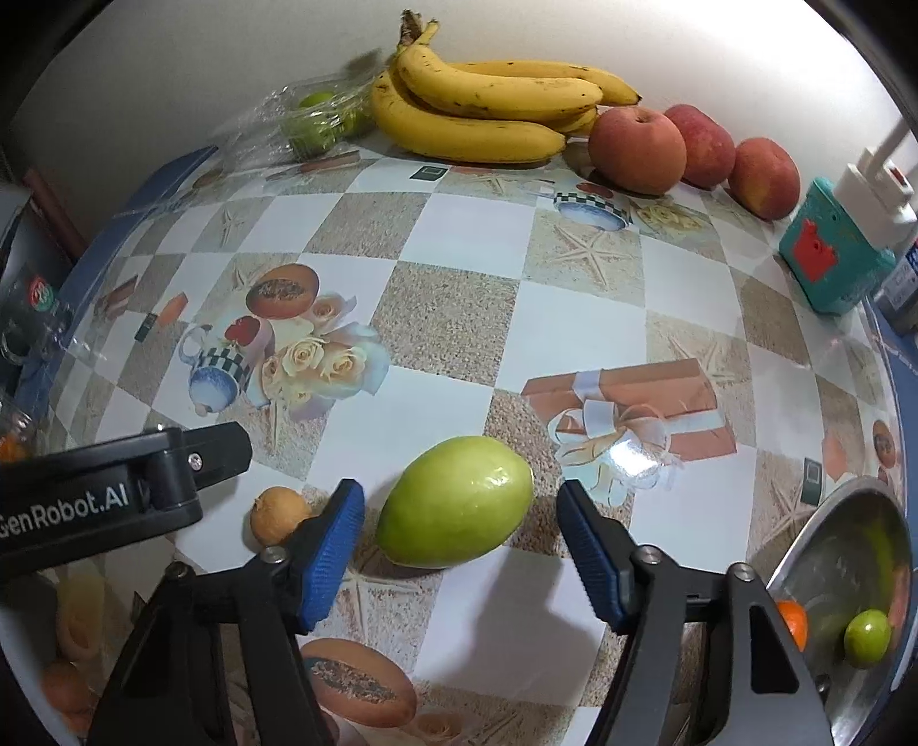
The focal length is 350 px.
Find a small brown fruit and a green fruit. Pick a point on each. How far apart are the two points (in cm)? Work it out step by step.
Small brown fruit: pixel (280, 514), depth ≈ 11.2 cm
Green fruit: pixel (456, 501), depth ≈ 9.6 cm
Offset across the image ≈ 6.6 cm
Depth offset = 11.2 - 9.6 = 1.6 cm
Straight-line distance = √(offset across the image² + depth offset²) = √(6.6² + 1.6²) = 6.8 cm
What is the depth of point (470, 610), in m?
0.114
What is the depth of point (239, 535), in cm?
12.8
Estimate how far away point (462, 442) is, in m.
0.107
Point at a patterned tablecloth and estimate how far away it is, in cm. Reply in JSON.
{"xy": [459, 241], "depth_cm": 18.4}
